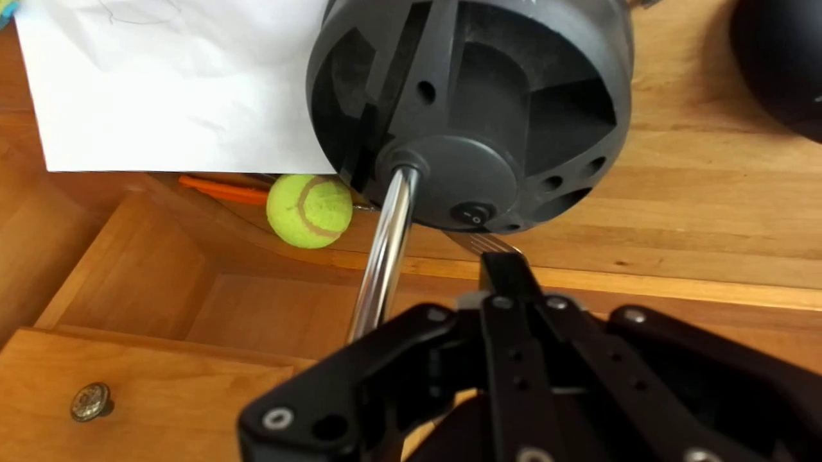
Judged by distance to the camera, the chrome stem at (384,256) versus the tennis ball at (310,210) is closer.
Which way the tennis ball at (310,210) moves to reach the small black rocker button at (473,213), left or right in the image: right.
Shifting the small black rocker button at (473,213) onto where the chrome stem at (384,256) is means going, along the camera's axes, 0.040 m left, 0.018 m down and 0.043 m back.
